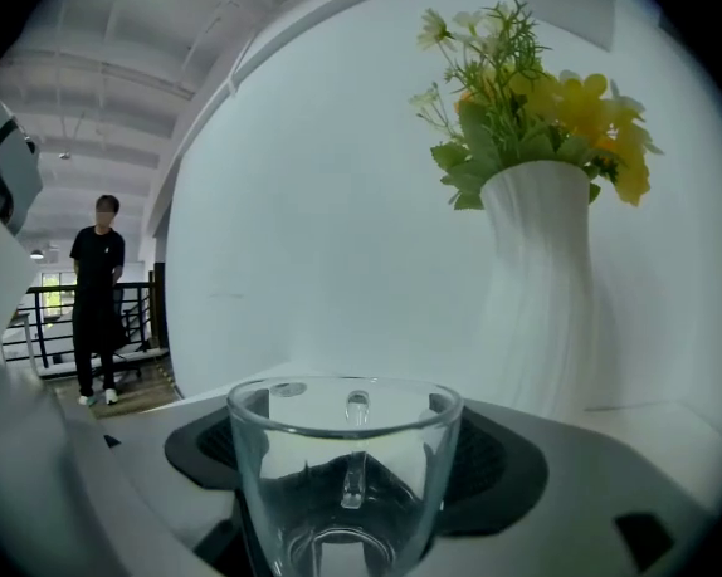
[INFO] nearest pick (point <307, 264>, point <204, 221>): point <307, 264>
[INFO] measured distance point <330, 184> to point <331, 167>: 4 cm
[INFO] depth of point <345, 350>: 34 cm
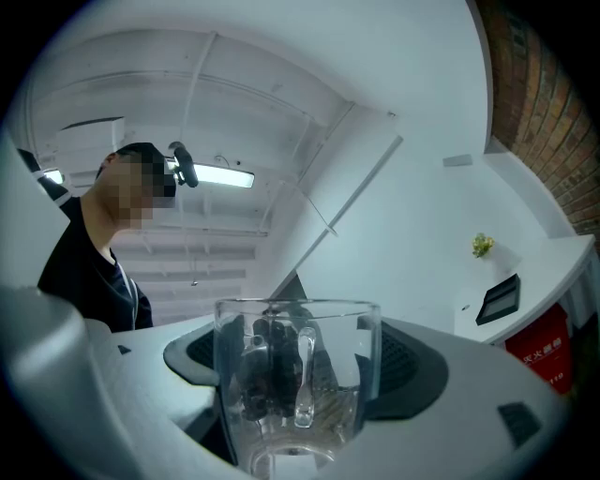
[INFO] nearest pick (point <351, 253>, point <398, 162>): point <398, 162>
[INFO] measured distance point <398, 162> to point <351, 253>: 104 cm
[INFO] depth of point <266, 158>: 189 cm
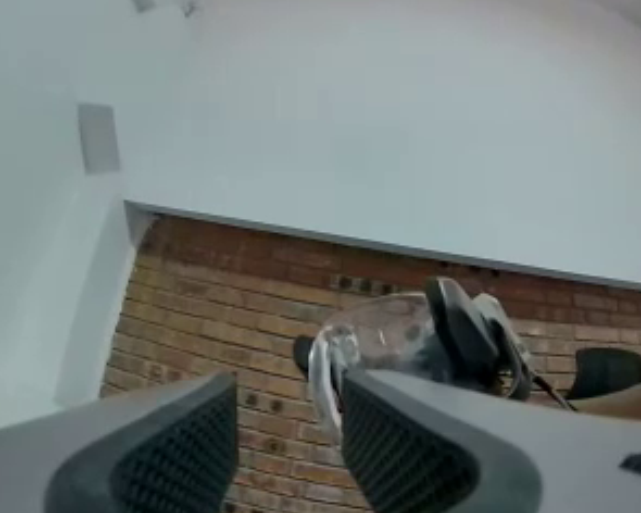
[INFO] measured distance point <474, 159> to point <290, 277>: 74 cm
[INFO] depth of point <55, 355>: 77 cm
